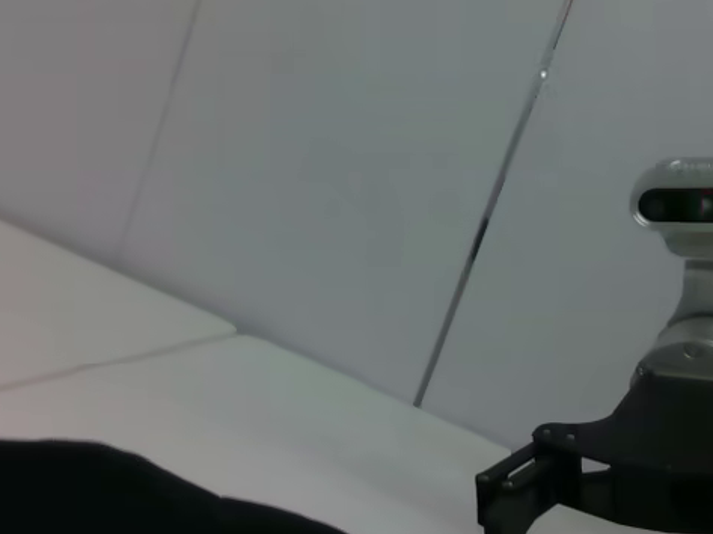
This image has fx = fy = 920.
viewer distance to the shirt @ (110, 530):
48.8 cm
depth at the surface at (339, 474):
67.4 cm
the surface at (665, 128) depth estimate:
80.5 cm
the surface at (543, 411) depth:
86.7 cm
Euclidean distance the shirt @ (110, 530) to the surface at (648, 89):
58.0 cm
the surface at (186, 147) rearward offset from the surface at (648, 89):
18.5 cm
